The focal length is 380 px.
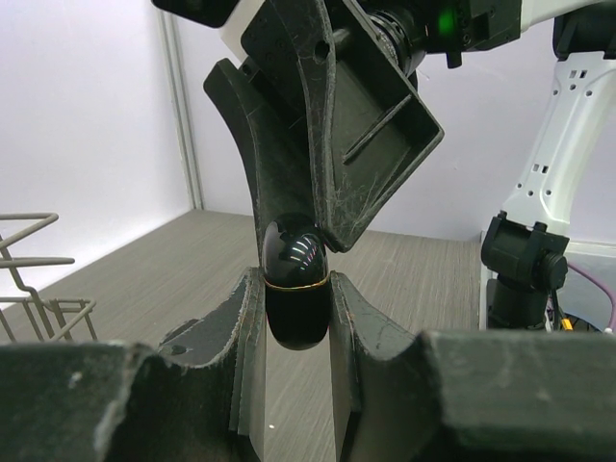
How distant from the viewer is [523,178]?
44.1 centimetres

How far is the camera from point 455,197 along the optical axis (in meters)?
0.771

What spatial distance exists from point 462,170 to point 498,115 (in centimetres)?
11.7

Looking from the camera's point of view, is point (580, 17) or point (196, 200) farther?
point (196, 200)

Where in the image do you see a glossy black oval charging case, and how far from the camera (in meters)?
[296, 289], 0.119 meters

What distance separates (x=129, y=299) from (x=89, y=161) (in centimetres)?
31.8

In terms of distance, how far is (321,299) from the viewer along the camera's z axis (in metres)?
0.124

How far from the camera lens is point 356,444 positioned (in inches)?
2.89

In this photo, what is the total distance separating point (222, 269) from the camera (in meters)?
0.691

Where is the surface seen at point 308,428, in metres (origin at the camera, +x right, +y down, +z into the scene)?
(0.000, 0.197, 0.378)

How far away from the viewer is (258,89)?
0.646 feet

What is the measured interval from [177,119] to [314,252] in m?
0.929

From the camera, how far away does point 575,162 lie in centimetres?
40.5

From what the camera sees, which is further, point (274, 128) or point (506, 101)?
point (506, 101)

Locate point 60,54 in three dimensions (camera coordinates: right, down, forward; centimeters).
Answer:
(-44.1, -31.7, 66.3)

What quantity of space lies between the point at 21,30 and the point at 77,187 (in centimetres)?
26.8

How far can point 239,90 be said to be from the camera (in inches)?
7.50

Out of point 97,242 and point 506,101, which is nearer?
point 506,101
